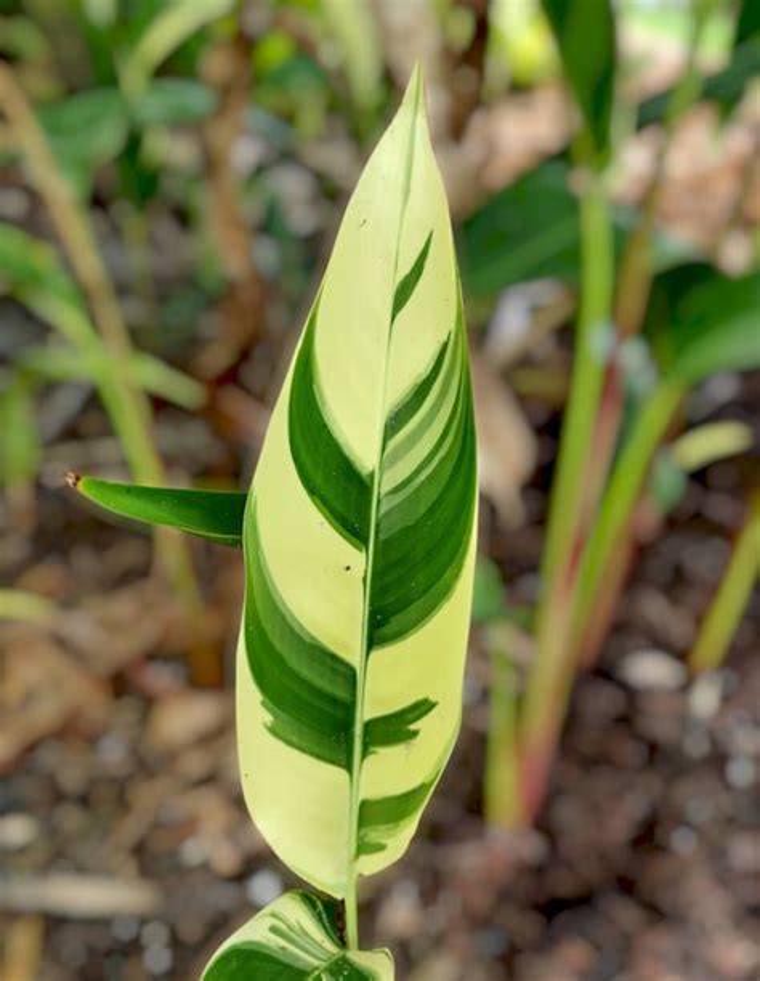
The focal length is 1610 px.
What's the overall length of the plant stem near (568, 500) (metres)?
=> 0.323 m
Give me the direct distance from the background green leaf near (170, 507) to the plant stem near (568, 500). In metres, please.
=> 0.414 m
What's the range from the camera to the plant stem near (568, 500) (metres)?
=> 0.815 m
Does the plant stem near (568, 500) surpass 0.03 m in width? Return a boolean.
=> false
